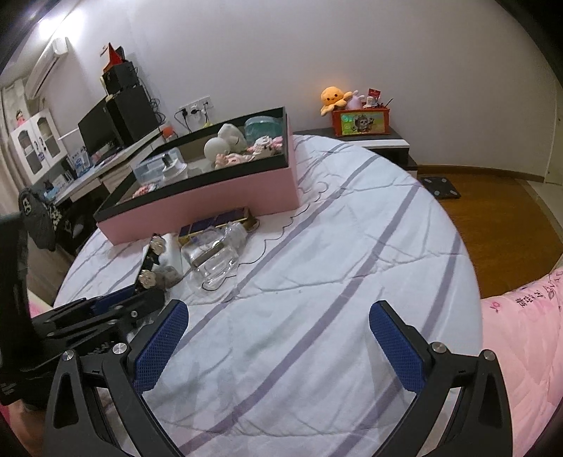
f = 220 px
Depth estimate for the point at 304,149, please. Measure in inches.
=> Approx. 11.8 in
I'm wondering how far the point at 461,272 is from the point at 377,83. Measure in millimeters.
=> Approx. 1388 mm
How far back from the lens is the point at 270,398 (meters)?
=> Approx. 0.099 m
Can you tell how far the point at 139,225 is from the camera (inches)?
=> Approx. 9.1 in
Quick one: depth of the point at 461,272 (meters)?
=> Approx. 0.117 m
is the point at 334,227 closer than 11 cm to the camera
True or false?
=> False
